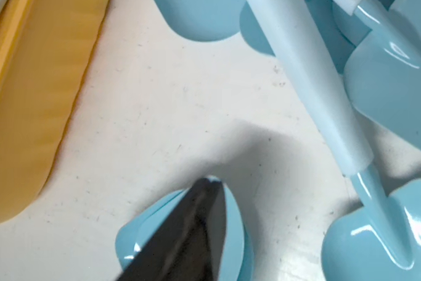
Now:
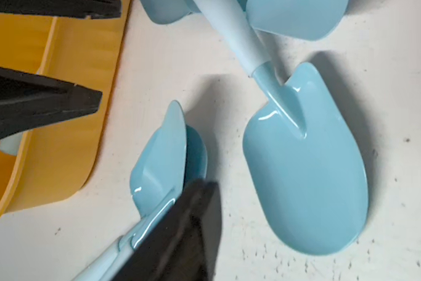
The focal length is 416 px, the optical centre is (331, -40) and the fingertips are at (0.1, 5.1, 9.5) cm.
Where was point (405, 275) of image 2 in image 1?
out of view
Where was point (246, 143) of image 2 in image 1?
[326, 259]
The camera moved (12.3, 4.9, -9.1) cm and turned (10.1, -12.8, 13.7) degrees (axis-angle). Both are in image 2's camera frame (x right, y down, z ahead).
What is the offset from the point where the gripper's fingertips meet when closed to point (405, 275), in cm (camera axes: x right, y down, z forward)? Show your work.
Same point in image 1: out of view, so can't triangulate
Estimated depth: about 19.2 cm
Right of the camera: about 3.4 cm
Down from the camera: about 13.6 cm
From the fingertips = (right, down, depth) - fingertips = (3.4, 13.6, 19.2) - (0.1, 5.1, 9.5) = (3.3, 8.5, 9.7) cm
Between the fingers? no
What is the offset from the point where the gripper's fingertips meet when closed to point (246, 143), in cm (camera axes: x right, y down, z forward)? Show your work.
Same point in image 1: (326, 259)
Lens distortion: small
Corrected for the turn = (326, 259) rotated by (-10.1, 12.8, -13.7) degrees = (525, 384)
Shift in x = 525 - 246 = 279 px
Pixels from centre = 525 - 331 = 194 px
Depth = (focal length * move right - pixels from centre * move ahead) / shift = (416 * 12.3 - 194 * (-9.1)) / 279 = (5116.8 - (-1765.4)) / 279 = 6882.2 / 279 = 24.7 cm
Right of the camera: about -5.0 cm
Down from the camera: about 10.1 cm
From the fingertips = (right, down, depth) - fingertips = (-5.0, 10.1, 24.7) - (0.1, 5.1, 9.5) = (-5.1, 5.0, 15.2) cm
Between the fingers? no
